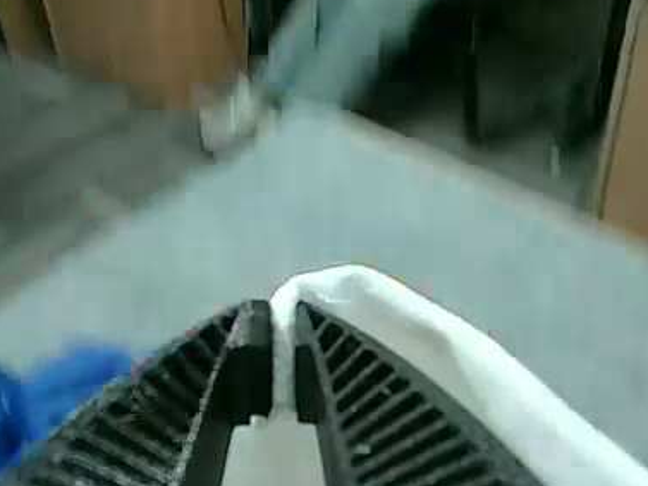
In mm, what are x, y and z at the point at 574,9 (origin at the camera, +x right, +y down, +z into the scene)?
(643, -599, 1990)

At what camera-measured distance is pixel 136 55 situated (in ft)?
7.029

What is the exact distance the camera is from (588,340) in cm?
56.6

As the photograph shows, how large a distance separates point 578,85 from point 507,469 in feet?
6.966

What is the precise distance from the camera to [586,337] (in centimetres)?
56.8

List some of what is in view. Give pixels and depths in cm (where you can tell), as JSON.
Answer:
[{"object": "crumpled blue cloth", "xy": [40, 407], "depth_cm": 49.6}, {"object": "large white cotton shirt", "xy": [461, 373]}]

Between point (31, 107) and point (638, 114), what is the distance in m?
1.858

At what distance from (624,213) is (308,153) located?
0.843m

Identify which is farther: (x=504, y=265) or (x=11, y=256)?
(x=11, y=256)

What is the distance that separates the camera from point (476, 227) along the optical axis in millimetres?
681

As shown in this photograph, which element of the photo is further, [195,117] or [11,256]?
[195,117]

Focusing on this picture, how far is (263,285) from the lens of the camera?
620mm

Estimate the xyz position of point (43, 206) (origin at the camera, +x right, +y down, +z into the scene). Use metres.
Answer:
(-0.717, -0.092, 1.989)

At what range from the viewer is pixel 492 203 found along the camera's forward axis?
0.712 metres

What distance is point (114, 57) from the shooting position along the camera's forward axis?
2.231m

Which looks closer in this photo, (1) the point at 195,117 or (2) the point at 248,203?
(2) the point at 248,203

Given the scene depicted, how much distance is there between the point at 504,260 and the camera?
0.642 metres

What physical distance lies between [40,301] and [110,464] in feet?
1.815
